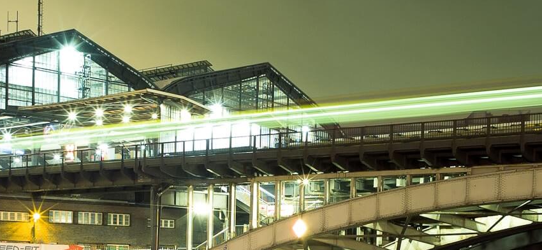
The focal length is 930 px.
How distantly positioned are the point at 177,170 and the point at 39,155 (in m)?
13.9

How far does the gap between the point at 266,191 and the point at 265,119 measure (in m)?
7.47

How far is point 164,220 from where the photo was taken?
2697 inches

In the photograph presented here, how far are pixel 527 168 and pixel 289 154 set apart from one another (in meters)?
12.3

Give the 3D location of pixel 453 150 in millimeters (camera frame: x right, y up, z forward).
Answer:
(7917, -1158, 41275)

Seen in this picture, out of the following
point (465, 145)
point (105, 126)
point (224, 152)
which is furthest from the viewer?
point (105, 126)

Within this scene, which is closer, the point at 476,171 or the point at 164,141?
the point at 476,171

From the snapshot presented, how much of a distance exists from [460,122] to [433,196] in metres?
3.53

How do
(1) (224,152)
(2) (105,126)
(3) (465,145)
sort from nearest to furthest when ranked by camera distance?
(3) (465,145) → (1) (224,152) → (2) (105,126)

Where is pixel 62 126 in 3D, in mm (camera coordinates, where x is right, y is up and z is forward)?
(-16372, -96, 71977)

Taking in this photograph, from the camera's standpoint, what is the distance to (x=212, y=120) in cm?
5635

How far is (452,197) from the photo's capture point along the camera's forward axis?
131ft

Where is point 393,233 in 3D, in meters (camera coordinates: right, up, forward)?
(5.69, -5.08, 43.57)

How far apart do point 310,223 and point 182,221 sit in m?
27.1

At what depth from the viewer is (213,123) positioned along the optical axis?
57693 mm

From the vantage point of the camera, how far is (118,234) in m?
67.6

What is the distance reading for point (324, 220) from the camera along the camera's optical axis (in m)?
43.9

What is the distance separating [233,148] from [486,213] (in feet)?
45.1

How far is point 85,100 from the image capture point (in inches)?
2501

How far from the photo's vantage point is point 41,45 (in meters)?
70.4

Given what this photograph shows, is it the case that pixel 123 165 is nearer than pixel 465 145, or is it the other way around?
pixel 465 145

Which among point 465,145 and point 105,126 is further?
point 105,126

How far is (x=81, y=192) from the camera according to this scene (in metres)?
64.0
